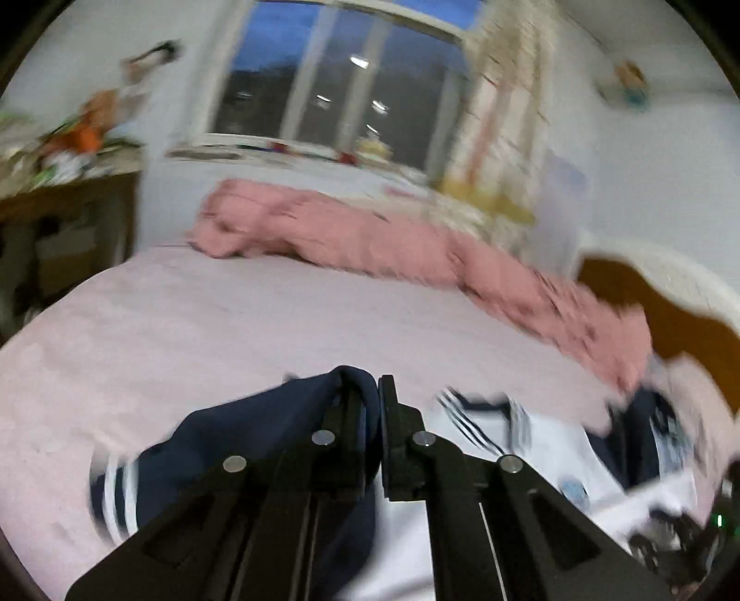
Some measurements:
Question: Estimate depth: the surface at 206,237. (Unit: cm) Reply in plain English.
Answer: The range from the camera to the surface at 206,237 is 72.7 cm.

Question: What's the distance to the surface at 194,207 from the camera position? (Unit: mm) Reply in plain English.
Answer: Looking through the camera, the surface at 194,207 is about 1020 mm away.

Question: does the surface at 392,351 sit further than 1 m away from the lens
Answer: No.

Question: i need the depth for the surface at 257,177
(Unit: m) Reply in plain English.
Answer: The depth of the surface at 257,177 is 1.026 m.

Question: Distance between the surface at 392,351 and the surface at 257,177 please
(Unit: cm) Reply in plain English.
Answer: Going straight from the surface at 392,351 to the surface at 257,177 covers 94.4 cm.

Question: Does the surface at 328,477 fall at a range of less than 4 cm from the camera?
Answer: No.

